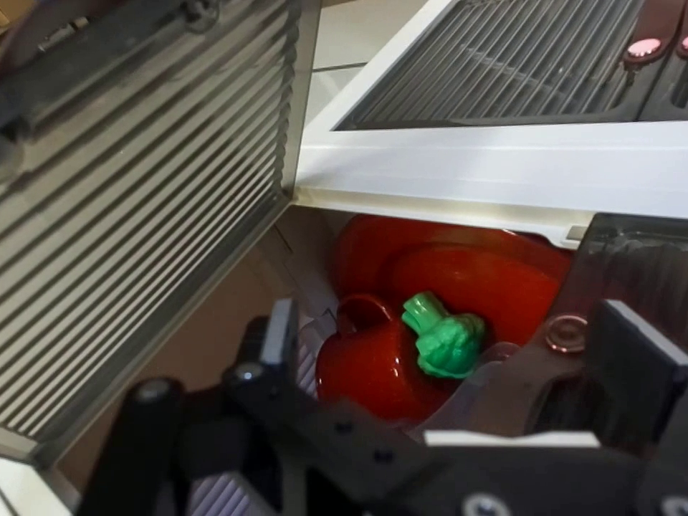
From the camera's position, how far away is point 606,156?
22.7 cm

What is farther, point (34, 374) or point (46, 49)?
point (34, 374)

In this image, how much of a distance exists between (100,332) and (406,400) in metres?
0.22

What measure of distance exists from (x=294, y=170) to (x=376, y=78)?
5.37 inches

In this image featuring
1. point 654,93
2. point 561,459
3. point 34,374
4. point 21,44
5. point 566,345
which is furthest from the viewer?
point 654,93

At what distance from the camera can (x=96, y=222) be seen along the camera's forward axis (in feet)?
0.60

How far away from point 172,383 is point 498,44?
34.0 cm

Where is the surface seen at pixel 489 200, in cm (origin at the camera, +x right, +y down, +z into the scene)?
(6.6, -2.6, 23.9)

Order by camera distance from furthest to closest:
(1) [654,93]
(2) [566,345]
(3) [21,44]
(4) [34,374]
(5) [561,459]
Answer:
(1) [654,93] → (4) [34,374] → (2) [566,345] → (3) [21,44] → (5) [561,459]

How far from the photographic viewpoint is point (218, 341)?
355 millimetres

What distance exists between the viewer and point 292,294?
403 millimetres

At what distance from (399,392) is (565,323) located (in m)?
0.21

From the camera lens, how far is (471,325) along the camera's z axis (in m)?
0.35

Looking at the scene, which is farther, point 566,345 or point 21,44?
point 566,345

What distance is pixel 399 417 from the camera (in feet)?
1.26

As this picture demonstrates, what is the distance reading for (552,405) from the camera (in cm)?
15.8

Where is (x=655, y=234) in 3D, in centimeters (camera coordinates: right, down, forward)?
(11.4, -0.9, 19.4)

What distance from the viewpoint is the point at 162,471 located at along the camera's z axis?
8.7cm

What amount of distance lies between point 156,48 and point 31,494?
0.640 ft

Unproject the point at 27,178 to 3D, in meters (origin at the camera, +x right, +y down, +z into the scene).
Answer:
(-0.085, -0.022, 0.141)

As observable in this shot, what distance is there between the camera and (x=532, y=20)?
1.207 feet

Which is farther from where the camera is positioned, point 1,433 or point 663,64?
point 663,64

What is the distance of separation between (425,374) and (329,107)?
0.690ft
